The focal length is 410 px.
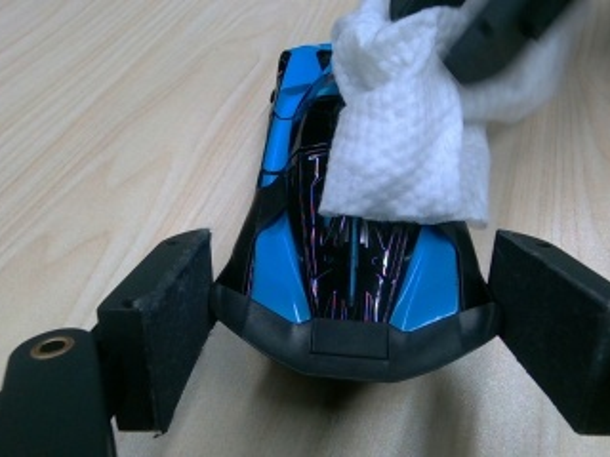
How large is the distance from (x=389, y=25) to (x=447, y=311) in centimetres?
7.6

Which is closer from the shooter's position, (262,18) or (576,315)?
(576,315)

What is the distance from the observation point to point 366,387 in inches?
4.55

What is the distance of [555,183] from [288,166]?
4.19 inches

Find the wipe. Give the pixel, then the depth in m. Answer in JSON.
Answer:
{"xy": [406, 134], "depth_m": 0.101}

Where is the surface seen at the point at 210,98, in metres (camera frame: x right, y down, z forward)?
(-0.043, -0.060, 0.190)

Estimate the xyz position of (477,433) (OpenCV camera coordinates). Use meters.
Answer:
(0.045, 0.054, 0.107)

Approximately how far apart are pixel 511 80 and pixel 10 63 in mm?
239

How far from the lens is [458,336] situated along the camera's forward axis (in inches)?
3.14

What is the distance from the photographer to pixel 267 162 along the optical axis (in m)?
0.116

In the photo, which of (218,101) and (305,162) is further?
(218,101)

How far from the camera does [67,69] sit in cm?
21.0

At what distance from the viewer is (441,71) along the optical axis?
0.109 metres

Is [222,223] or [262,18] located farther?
[262,18]

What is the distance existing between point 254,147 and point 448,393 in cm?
11.5

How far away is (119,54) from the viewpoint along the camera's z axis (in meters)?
0.215

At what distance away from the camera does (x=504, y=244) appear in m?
0.086

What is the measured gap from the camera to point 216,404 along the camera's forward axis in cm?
11.6
